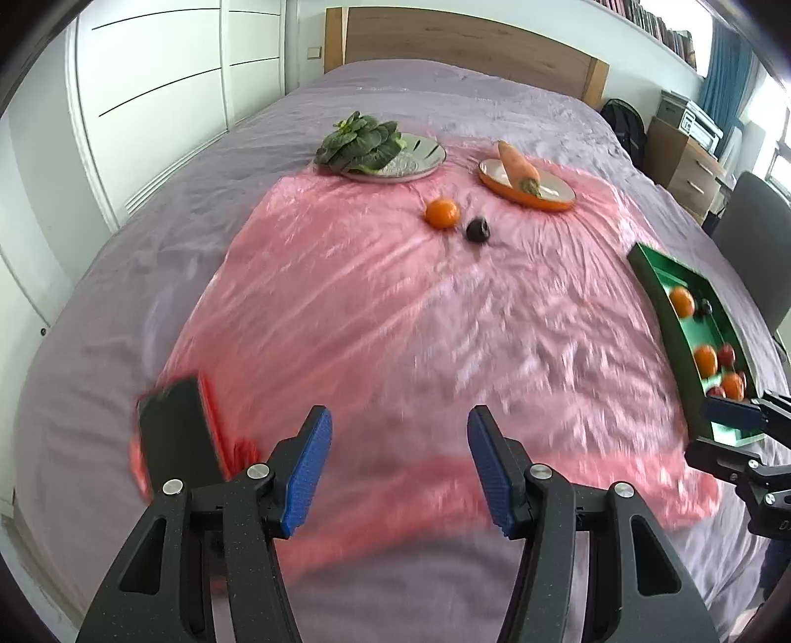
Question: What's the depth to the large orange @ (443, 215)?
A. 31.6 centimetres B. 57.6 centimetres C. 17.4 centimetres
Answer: A

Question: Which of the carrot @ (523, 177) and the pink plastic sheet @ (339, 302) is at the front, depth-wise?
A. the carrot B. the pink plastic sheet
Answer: B

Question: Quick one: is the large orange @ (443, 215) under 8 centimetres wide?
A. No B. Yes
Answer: B

